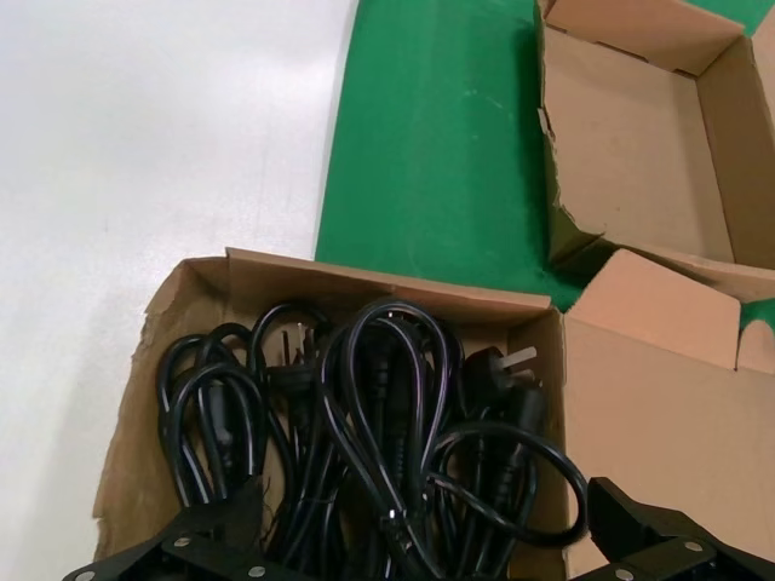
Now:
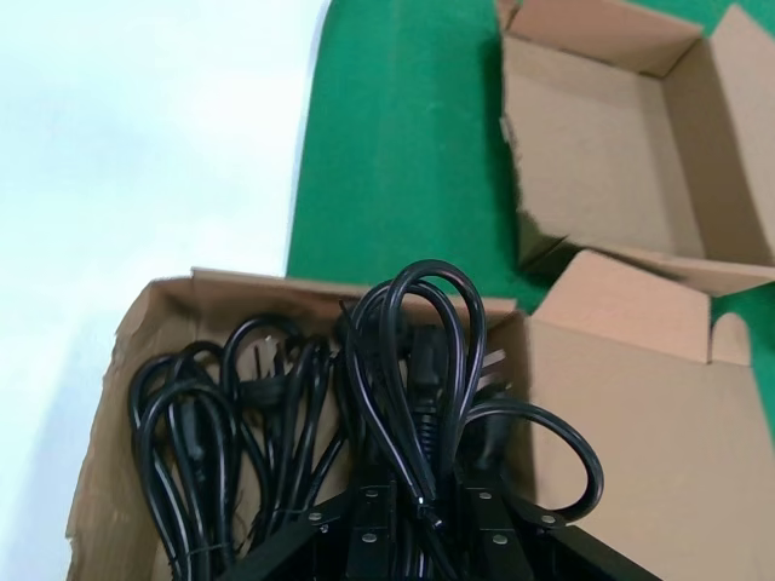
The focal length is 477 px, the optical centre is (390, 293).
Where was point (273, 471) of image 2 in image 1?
[298, 459]
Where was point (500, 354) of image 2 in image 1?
[532, 351]
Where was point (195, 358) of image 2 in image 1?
[223, 341]
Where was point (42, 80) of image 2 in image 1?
[72, 48]
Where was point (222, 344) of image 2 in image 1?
[250, 327]
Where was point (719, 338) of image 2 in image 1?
[747, 345]
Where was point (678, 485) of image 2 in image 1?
[703, 492]
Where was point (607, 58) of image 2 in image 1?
[643, 54]
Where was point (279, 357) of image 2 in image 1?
[307, 344]
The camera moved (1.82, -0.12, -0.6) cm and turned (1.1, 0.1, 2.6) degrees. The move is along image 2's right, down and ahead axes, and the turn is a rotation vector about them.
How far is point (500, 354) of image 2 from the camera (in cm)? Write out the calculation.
In image 1: (532, 351)
Lens distortion: small
With the camera's turn undone = (532, 351) rotated by (-1.1, -0.1, -2.6) degrees = (534, 354)
Disparity in x = 534 - 500 = 34 px
Pixels from centre = 534 - 390 = 144 px
Depth = (focal length * move right - pixels from centre * move ahead) / disparity = (477 * 1.82 - 144 * (-0.6)) / 34 = (868.14 - (-86.4)) / 34 = 954.54 / 34 = 28.1 cm
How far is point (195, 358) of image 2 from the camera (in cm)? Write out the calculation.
In image 1: (223, 341)
Lens distortion: small
With the camera's turn undone = (223, 341) rotated by (-1.1, -0.1, -2.6) degrees = (224, 358)
Disparity in x = 224 - 195 = 29 px
Pixels from centre = 224 - 390 = -166 px
Depth = (focal length * move right - pixels from centre * move ahead) / disparity = (477 * 1.82 - (-166) * (-0.6)) / 29 = (868.14 - 99.6) / 29 = 768.54 / 29 = 26.5 cm
